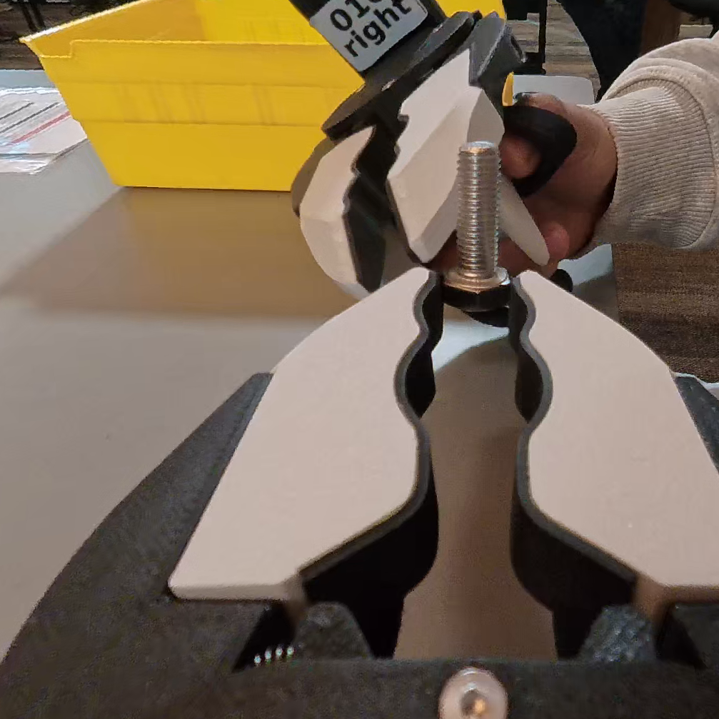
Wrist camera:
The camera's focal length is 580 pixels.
camera to the point at (437, 189) longer than camera to the point at (572, 365)? Write 1 for yes and 0 for no.
=> 1
Checking: how far is the point at (310, 482) from my camera right now? Reply in plain English.
=> Maybe 8.0 cm.
Of the point at (608, 54) and the point at (478, 638), is the latter farther from the camera? Write 1 for yes and 0 for no.
=> 0
Depth reading at the point at (163, 16)? Reply in plain English.
=> Depth: 49.6 cm.
Give me the depth of the point at (508, 443). Reply in plain English.
=> Close to 22.7 cm.
Estimate the real-world distance between the point at (310, 482) and the point at (163, 16). Reply in plain English.
=> Straight line: 53.2 cm.
Find the real distance, not the image one, between the point at (572, 365) and the point at (508, 443). Reply in plain English.
=> They're about 14.3 cm apart.
